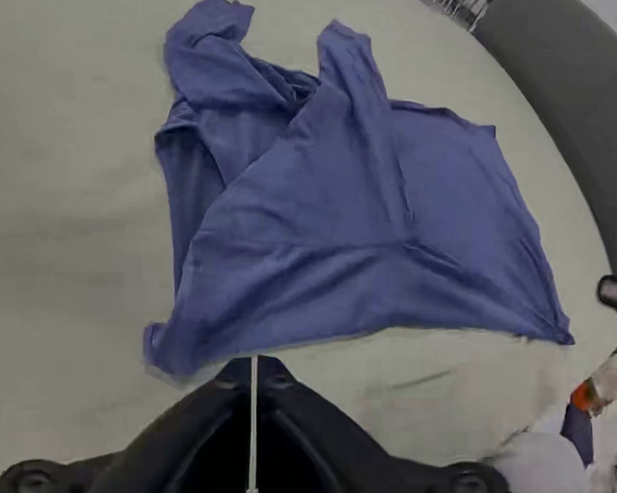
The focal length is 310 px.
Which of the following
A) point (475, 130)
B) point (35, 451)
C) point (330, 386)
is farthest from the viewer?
point (475, 130)

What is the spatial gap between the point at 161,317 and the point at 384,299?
0.184m

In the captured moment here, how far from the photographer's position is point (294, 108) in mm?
321

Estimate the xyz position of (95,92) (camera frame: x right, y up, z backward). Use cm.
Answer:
(-21.1, 15.7, -23.6)

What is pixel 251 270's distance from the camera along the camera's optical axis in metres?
0.228

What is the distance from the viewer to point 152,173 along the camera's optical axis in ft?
0.758

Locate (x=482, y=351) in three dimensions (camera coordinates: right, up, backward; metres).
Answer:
(0.203, -0.121, -0.314)

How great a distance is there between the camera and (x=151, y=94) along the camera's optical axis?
262 mm

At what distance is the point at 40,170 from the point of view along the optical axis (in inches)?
7.28

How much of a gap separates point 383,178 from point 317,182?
0.296ft

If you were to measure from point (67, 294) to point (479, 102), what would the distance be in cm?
85.0

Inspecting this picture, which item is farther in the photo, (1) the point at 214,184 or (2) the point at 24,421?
(1) the point at 214,184

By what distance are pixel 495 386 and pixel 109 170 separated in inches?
18.08

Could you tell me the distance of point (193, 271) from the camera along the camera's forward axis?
0.208 meters

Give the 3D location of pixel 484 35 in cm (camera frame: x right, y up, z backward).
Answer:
(90.4, 96.4, -112.3)

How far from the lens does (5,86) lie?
0.189 m

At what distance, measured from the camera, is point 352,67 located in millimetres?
418

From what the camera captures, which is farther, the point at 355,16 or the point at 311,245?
the point at 355,16

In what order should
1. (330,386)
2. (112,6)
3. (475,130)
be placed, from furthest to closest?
(475,130), (112,6), (330,386)

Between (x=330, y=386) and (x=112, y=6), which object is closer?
(x=330, y=386)

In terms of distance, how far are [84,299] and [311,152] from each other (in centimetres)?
24.5

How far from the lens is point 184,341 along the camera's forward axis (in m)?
0.187

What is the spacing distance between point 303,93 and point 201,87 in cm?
12.2
